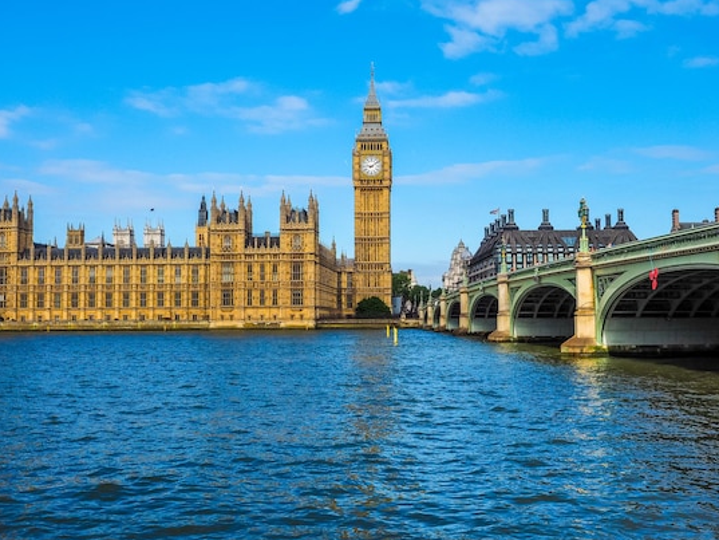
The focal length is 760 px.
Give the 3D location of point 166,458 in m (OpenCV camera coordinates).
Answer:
(-5.01, 4.91, 19.84)

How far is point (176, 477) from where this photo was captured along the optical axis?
58.3 feet

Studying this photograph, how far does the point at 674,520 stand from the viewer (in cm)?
1386

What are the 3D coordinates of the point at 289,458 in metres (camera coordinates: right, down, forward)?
(-1.79, 4.87, 19.61)

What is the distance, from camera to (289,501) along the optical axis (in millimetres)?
15552

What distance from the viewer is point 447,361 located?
55748mm

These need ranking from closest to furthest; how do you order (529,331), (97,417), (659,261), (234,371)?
(97,417) < (659,261) < (234,371) < (529,331)

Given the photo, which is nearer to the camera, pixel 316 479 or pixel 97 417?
pixel 316 479

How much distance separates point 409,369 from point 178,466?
30985mm

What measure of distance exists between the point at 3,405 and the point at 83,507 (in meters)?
17.4

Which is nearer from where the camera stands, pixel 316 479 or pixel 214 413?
pixel 316 479

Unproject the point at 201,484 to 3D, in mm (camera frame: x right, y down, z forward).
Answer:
(-3535, 4796, 17073)

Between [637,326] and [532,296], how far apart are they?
21.8m

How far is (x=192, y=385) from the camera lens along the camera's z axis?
1512 inches

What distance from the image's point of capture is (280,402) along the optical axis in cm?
3102

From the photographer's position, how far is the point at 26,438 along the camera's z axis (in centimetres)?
2277

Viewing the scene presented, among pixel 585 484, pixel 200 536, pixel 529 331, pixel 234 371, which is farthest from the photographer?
pixel 529 331

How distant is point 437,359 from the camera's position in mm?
57633

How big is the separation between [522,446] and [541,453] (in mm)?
974

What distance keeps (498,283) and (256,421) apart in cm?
5508

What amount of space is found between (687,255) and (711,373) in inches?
306

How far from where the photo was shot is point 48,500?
51.7 ft

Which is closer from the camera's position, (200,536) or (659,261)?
(200,536)
